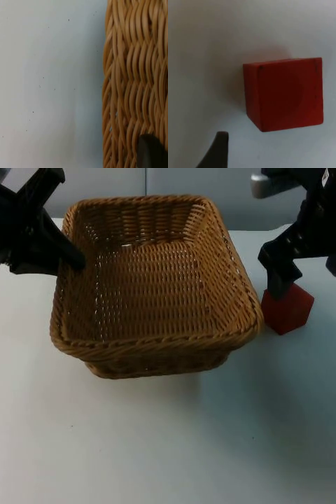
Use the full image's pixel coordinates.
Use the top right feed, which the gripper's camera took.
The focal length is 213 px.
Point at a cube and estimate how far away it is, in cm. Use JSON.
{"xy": [284, 94], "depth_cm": 15.7}
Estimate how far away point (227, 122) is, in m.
0.206
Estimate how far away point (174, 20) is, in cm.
19.1
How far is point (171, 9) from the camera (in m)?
0.189
